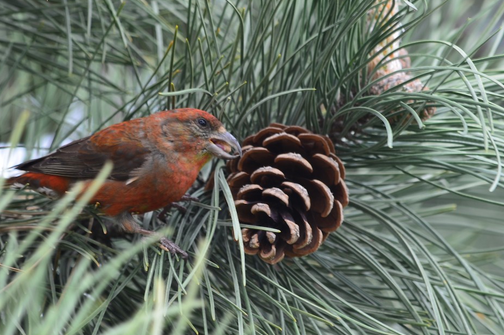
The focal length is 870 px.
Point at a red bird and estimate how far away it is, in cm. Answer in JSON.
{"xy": [136, 163], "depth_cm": 55.9}
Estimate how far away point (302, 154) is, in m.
0.459
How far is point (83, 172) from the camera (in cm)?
57.0
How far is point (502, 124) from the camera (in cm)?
44.8
